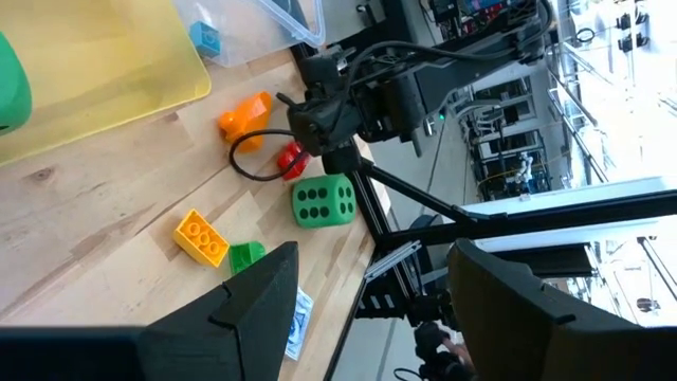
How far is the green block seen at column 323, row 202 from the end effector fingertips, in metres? Something like 0.417 metres.
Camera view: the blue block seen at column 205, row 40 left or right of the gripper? left
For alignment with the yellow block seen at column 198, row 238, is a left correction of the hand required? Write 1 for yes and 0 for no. 1
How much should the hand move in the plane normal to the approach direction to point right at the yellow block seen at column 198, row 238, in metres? Move the gripper 0.164 metres to the left and 0.115 metres down.
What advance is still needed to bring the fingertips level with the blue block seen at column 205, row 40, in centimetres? Looks like 34.7 centimetres.
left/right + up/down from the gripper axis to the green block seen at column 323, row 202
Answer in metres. Aligning the claw with the green block seen at column 323, row 202 in the tool frame takes 0.039 metres to the left and 0.137 metres down.
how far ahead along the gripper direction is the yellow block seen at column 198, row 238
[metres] 0.230 metres or so.
